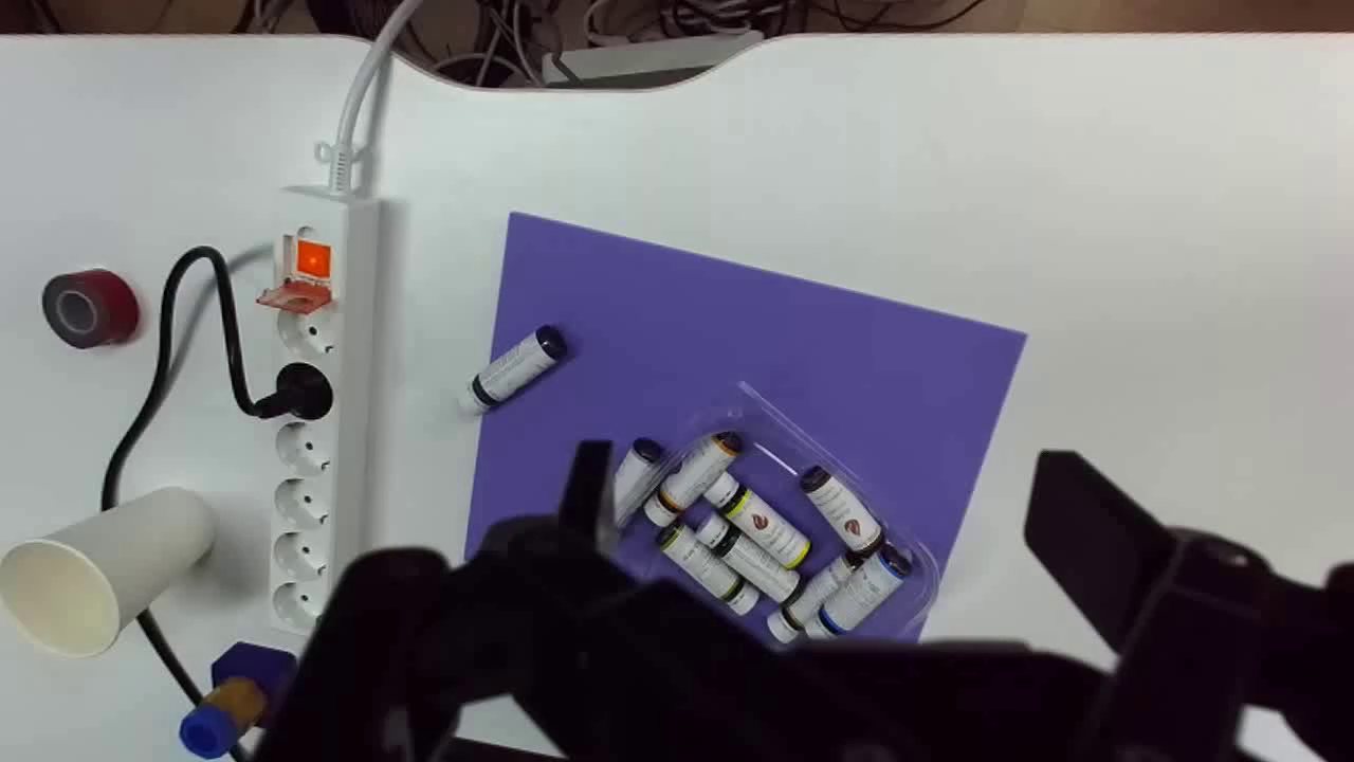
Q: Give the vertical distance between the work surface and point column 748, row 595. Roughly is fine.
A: 24 millimeters
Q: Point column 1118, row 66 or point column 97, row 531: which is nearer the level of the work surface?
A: point column 1118, row 66
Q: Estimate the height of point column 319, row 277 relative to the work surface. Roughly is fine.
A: 33 millimeters
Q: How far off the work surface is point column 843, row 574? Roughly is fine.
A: 29 millimeters
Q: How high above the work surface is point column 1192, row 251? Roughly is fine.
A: 0 millimeters
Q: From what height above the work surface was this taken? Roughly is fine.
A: 479 millimeters
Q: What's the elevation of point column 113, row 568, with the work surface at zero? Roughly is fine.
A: 94 millimeters
